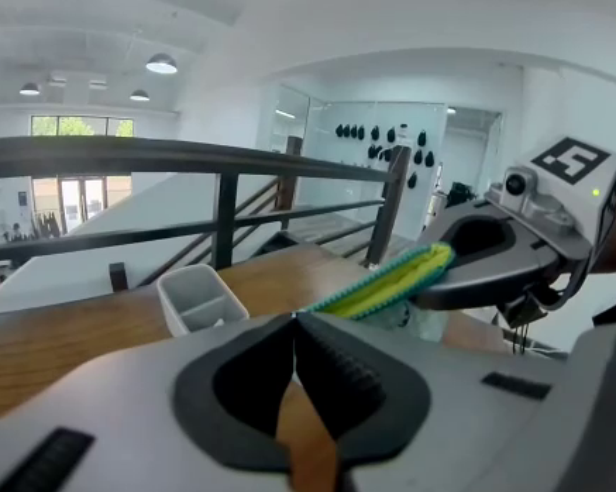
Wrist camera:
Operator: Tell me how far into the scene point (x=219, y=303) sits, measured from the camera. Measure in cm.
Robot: 31 cm
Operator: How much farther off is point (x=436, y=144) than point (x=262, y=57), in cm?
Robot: 55 cm
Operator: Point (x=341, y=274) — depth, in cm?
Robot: 59 cm
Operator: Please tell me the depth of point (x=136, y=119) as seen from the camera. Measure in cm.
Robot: 391 cm
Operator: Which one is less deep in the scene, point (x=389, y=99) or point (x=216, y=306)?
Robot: point (x=216, y=306)
